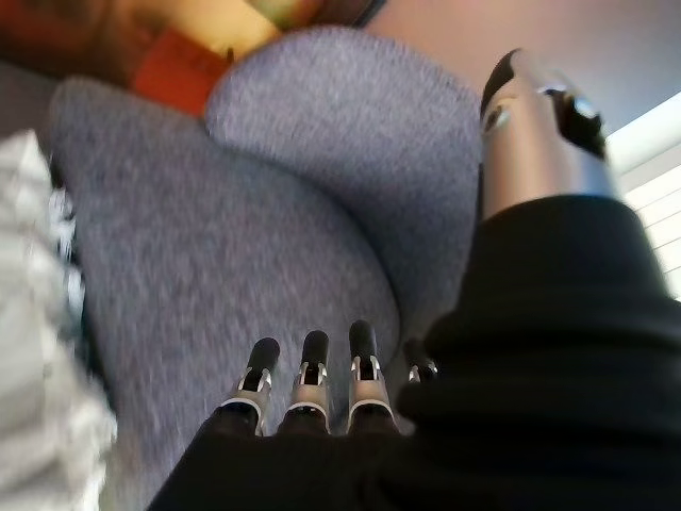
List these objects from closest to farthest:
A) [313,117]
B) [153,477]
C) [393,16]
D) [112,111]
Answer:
[153,477] < [112,111] < [313,117] < [393,16]

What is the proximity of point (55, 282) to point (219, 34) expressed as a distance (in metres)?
0.903

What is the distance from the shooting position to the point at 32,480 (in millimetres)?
236

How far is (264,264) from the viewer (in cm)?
47.5

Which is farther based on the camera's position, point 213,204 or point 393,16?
point 393,16

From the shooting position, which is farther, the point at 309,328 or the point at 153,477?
the point at 309,328

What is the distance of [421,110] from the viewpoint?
0.669m

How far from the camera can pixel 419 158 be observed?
2.352 ft

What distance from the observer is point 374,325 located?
2.041 ft

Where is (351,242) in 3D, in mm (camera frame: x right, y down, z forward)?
(28, -42, 723)

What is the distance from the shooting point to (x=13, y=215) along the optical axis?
0.328 metres

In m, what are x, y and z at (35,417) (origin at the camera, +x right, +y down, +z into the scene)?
(-0.246, 0.127, 0.260)

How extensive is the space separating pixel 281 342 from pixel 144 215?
8.91 inches

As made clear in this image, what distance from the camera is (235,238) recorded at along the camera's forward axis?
460 mm

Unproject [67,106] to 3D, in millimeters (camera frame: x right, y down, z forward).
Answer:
(-336, -191, 400)

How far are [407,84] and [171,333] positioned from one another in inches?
23.42

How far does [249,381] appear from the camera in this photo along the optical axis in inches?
4.30

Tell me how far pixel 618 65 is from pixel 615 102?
0.078 meters

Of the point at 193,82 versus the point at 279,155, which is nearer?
the point at 279,155

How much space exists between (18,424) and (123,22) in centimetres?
97.6

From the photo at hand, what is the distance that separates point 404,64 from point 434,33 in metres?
0.434

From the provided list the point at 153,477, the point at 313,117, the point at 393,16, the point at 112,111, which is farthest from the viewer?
the point at 393,16

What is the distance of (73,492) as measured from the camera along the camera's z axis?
251 mm
